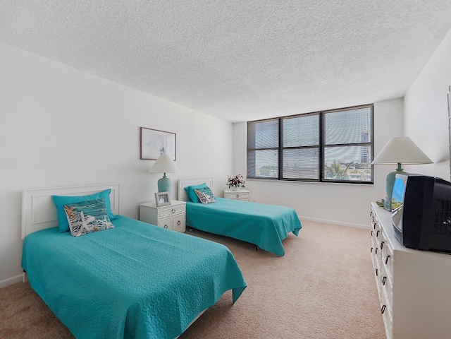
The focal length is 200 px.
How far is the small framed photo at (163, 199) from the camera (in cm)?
324.8
